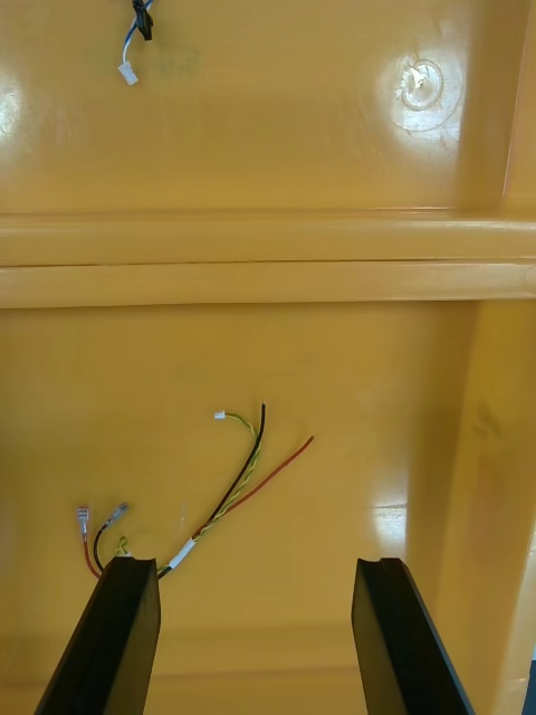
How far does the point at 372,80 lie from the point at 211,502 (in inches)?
9.42

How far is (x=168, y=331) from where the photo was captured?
23.4 cm

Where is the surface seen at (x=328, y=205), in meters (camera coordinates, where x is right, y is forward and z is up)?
(0.035, 0.219, 0.076)

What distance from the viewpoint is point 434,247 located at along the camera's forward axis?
164 mm

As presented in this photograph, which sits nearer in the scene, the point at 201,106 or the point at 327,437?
the point at 201,106

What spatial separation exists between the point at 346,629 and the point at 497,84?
13.20 inches

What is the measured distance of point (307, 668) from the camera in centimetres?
31.0

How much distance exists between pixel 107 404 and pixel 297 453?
111mm

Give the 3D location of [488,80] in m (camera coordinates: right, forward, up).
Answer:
(0.109, 0.207, 0.131)

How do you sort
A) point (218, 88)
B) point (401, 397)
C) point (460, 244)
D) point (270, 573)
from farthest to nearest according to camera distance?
point (270, 573), point (401, 397), point (218, 88), point (460, 244)

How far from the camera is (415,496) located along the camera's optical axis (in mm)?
272

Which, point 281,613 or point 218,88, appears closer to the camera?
point 218,88

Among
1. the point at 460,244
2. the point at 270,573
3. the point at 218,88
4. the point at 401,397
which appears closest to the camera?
the point at 460,244

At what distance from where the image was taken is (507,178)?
219 millimetres

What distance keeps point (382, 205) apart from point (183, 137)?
0.335 feet

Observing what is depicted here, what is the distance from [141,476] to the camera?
0.847ft

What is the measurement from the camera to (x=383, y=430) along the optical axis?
25.7 centimetres

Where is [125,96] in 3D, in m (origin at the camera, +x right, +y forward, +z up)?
(-0.061, 0.201, 0.120)

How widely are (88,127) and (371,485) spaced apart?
0.24 meters

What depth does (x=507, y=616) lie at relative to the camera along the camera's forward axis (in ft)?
0.76

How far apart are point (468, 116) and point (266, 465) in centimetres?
21.0

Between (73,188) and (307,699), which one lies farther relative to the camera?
(307,699)

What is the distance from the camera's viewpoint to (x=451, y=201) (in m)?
0.22
